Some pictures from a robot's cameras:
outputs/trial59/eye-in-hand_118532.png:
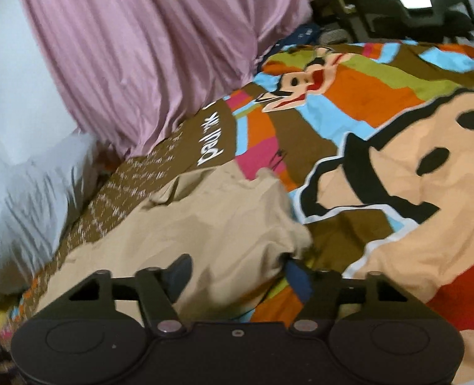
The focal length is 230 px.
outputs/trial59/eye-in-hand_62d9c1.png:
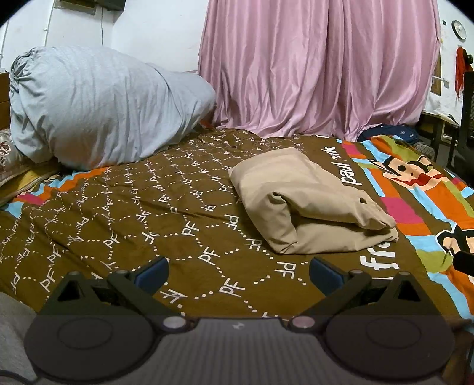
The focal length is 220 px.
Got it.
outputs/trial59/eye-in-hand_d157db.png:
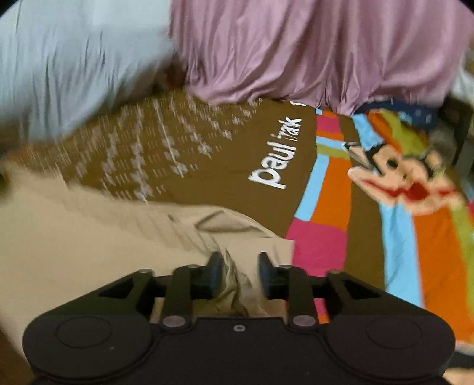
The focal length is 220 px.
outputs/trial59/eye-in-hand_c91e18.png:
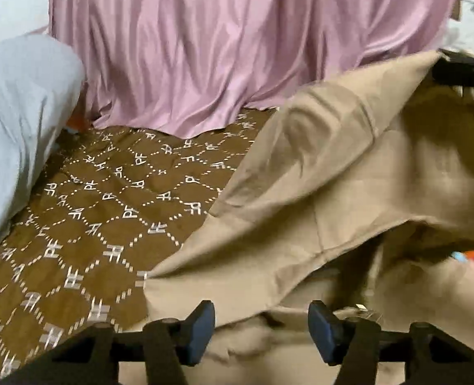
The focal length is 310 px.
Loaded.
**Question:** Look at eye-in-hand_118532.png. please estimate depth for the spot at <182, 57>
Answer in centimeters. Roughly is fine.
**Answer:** 108 centimetres

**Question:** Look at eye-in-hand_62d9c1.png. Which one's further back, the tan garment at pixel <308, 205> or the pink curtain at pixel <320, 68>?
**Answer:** The pink curtain

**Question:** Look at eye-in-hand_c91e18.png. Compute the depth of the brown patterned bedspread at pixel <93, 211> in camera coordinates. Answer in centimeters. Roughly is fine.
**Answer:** 48 centimetres

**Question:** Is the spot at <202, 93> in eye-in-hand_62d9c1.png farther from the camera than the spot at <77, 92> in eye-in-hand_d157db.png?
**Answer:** Yes

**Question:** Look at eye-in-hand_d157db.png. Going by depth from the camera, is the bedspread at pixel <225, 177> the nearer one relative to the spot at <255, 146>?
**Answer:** Yes

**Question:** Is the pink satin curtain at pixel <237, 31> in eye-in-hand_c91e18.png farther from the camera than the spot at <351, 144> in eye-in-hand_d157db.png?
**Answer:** Yes

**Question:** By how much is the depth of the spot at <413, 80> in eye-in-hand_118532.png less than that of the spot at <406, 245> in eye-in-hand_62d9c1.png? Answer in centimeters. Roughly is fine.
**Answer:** 6 centimetres

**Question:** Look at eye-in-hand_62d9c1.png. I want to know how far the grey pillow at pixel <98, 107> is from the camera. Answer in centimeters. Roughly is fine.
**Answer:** 53 centimetres

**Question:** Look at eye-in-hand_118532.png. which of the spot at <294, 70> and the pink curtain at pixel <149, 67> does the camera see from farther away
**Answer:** The pink curtain at pixel <149, 67>

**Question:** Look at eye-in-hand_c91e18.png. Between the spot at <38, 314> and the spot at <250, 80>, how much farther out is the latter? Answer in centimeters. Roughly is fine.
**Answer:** 65 centimetres

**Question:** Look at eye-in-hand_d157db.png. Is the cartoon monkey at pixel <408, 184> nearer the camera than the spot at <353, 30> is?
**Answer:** Yes

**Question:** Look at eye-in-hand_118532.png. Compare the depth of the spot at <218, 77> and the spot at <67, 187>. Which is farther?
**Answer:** The spot at <218, 77>

